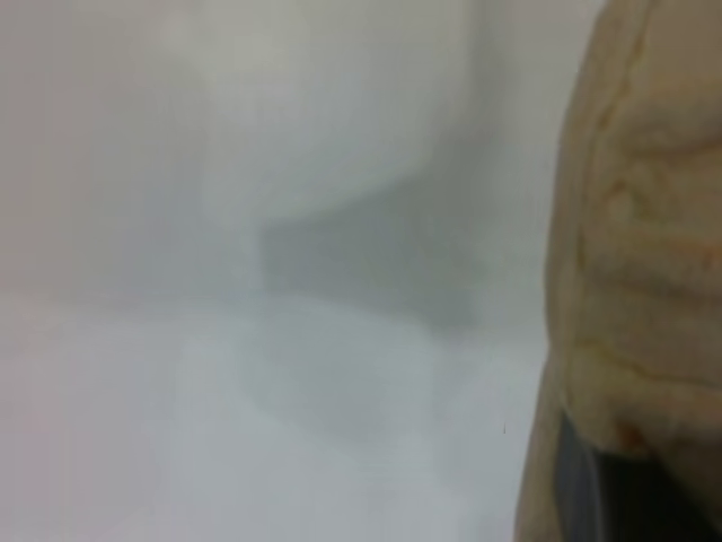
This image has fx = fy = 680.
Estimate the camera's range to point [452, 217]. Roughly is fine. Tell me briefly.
It's about 0.19 m away.

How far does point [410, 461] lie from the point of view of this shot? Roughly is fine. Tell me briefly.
0.23 m.

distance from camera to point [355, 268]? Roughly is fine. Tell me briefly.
That's 0.20 m.

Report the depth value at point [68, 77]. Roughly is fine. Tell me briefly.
It's about 0.17 m away.

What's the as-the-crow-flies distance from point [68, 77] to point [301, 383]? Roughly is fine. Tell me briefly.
It comes to 0.11 m.

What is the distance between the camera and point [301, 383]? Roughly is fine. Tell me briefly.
Depth: 0.21 m.

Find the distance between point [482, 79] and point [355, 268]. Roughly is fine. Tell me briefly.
About 0.06 m, straight-line.

